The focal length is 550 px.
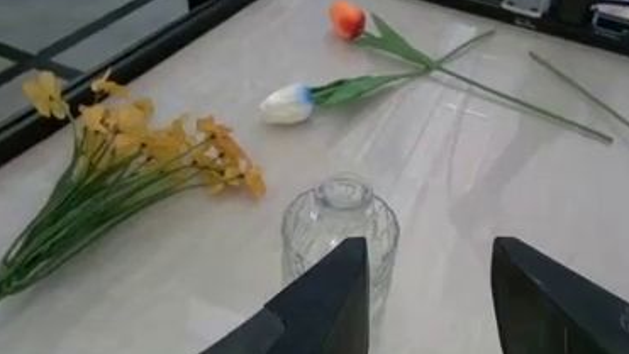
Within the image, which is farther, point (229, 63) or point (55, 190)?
point (229, 63)

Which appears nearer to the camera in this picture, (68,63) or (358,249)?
(358,249)

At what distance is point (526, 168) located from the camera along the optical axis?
1.538 ft

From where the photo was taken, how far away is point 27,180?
43.9cm

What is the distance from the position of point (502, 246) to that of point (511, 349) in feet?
0.060

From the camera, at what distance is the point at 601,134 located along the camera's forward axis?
508mm

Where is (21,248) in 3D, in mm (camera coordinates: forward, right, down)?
(366, -182, 44)

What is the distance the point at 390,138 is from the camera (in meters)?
0.493

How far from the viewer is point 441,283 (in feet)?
1.238

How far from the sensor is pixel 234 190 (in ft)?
1.444

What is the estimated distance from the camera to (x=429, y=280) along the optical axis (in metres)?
0.378

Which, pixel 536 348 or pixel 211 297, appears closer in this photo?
pixel 536 348

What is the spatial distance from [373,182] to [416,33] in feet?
0.883

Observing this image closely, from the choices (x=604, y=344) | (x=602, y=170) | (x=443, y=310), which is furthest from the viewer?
(x=602, y=170)

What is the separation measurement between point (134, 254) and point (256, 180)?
0.331 feet

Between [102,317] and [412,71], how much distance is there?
375mm

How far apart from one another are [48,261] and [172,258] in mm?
73

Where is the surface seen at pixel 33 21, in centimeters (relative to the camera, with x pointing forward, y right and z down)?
(229.3, -110.1, -61.8)

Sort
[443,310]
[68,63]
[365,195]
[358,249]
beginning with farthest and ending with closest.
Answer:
1. [68,63]
2. [443,310]
3. [365,195]
4. [358,249]

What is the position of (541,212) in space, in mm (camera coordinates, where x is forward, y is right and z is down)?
(430, 186, 29)

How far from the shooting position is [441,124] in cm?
51.1

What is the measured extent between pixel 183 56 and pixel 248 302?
0.310 metres

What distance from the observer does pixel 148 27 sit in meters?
2.297
